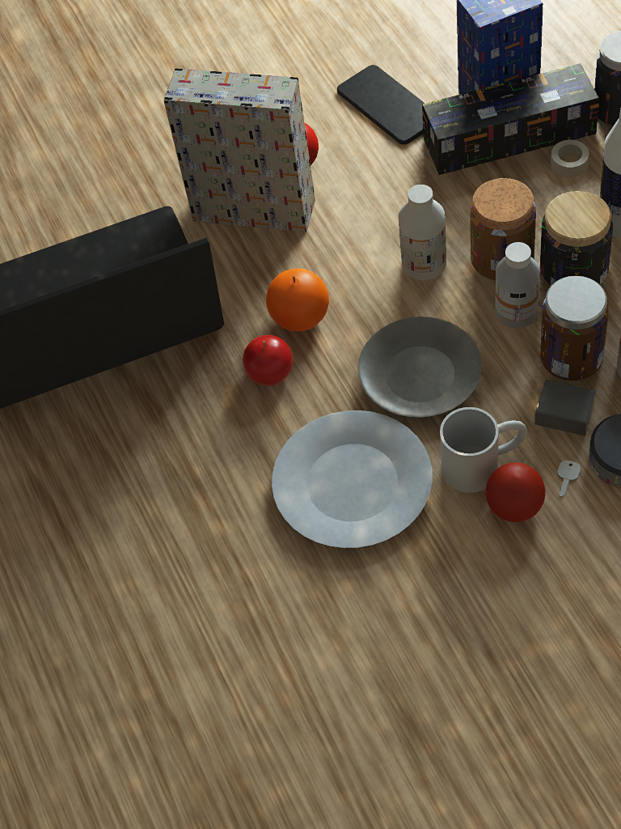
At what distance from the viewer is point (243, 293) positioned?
6.343 feet

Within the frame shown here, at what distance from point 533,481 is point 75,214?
0.757 metres

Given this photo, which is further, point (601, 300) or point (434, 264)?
point (434, 264)

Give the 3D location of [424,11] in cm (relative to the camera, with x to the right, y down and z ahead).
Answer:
(16.6, -58.4, 219.3)

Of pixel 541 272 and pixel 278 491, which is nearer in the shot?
pixel 278 491

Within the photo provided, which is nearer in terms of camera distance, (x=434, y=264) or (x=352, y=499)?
(x=352, y=499)

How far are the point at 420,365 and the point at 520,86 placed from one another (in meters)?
0.431

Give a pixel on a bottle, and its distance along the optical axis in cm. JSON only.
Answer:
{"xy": [517, 286], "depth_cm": 179.5}

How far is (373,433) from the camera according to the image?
1783 mm

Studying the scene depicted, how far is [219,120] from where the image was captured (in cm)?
183.6

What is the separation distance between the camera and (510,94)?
6.532ft

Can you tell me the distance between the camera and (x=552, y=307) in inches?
68.04

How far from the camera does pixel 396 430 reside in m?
1.778

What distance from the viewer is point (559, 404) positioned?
69.20 inches

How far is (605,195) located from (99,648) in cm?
82.9

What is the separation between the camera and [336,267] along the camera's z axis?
194.2cm

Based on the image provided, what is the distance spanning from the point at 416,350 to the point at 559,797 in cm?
57.9

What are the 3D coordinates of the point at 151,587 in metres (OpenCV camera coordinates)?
(-0.180, 0.195, 1.709)
